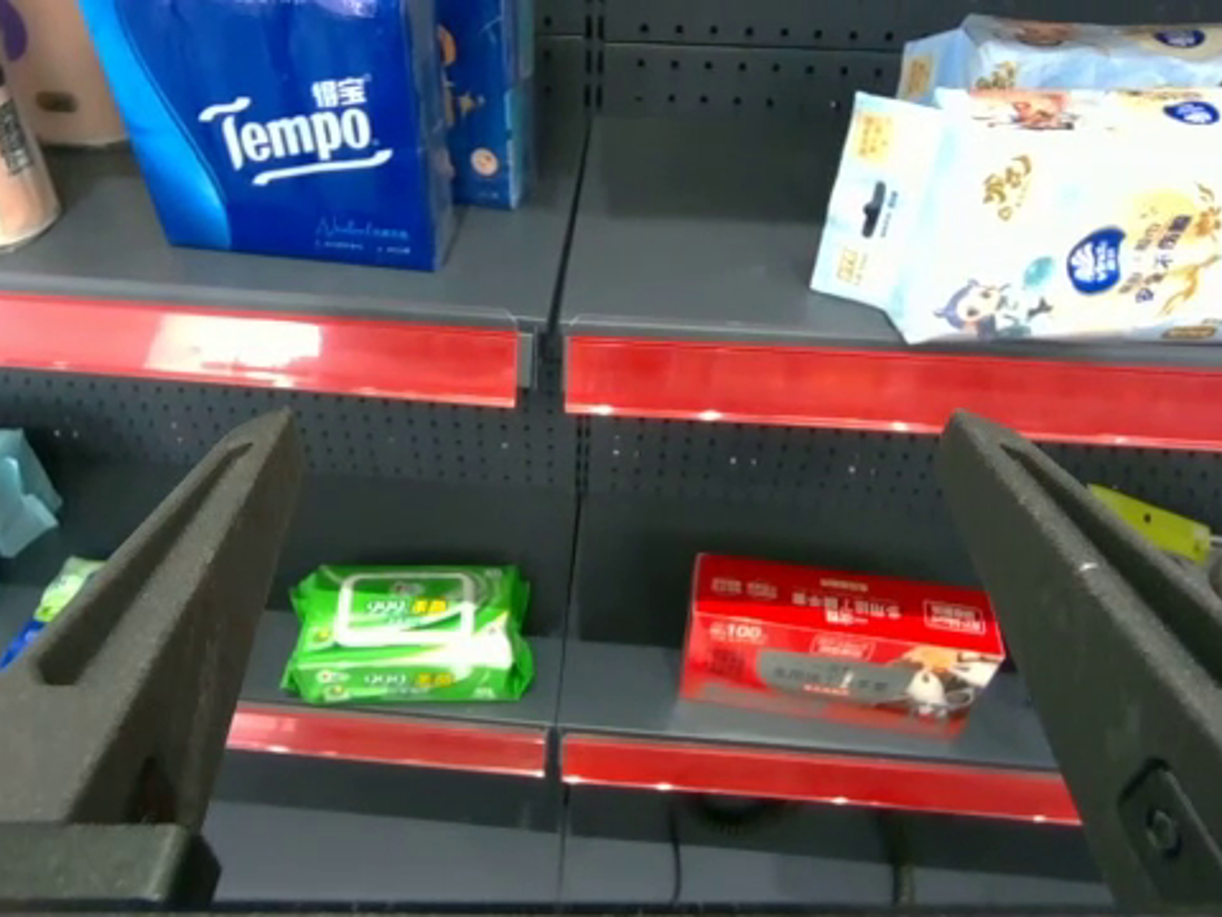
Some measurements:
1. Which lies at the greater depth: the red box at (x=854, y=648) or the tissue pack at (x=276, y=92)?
The red box
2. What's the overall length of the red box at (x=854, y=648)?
23.1 centimetres
